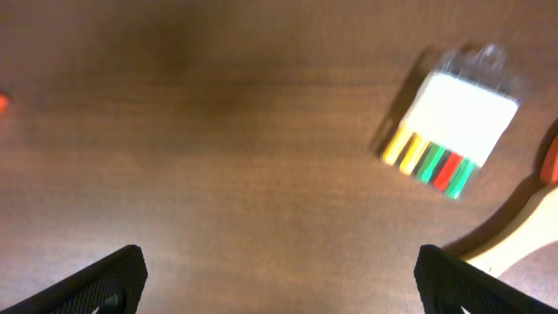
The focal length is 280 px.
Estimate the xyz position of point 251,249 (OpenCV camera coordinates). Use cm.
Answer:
(-2.5, 9.4, 28.3)

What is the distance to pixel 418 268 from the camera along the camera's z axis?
9.4 centimetres

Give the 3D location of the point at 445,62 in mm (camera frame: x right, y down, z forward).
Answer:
(148, -82, 247)

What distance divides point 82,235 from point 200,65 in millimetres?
244

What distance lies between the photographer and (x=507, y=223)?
0.771 feet

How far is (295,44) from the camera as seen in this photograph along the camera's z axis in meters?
0.298

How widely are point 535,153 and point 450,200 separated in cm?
7.8

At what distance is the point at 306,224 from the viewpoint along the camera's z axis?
273 millimetres

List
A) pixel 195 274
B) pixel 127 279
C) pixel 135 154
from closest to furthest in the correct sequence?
1. pixel 127 279
2. pixel 195 274
3. pixel 135 154

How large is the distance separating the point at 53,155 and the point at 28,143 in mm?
47

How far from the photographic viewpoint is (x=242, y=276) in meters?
0.282

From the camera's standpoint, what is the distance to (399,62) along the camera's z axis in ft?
0.890

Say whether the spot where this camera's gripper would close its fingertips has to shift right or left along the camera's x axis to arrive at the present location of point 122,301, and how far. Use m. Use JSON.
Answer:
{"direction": "left", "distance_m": 0.046}

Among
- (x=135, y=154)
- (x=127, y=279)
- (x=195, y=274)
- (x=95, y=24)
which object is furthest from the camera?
(x=95, y=24)

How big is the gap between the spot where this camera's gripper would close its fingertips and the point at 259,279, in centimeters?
20.3

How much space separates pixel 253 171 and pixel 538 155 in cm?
25.1

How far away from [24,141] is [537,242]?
562mm

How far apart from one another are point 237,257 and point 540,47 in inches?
13.27

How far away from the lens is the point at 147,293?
0.998ft

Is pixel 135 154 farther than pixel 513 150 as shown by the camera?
Yes

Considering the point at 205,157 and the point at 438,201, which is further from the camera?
the point at 205,157

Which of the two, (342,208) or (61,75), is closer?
(342,208)

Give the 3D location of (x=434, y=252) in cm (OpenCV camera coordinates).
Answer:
(4.7, 2.9, 8.4)

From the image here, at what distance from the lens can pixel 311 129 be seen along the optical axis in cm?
28.3

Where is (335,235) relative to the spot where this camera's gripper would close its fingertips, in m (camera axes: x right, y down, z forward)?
(0.055, 0.040, 0.171)

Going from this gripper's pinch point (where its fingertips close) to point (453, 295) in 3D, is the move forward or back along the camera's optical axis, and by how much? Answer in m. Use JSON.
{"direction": "back", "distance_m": 0.021}

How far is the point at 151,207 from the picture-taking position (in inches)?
12.41
